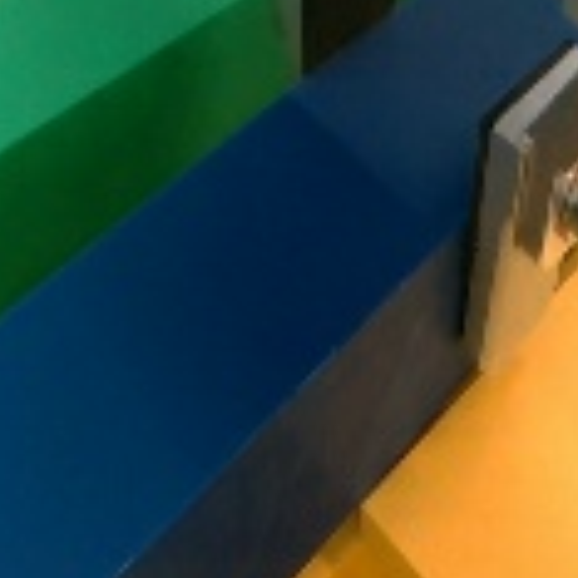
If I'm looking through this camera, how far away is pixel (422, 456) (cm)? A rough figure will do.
Its depth is about 14 centimeters.

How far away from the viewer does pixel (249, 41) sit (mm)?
Close to 177 millimeters.

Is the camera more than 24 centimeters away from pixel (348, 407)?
no

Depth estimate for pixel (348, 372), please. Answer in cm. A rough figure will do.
Around 11 centimeters.

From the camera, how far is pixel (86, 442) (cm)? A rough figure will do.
The camera is 10 centimeters from pixel (86, 442).

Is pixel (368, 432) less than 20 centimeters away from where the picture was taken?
yes

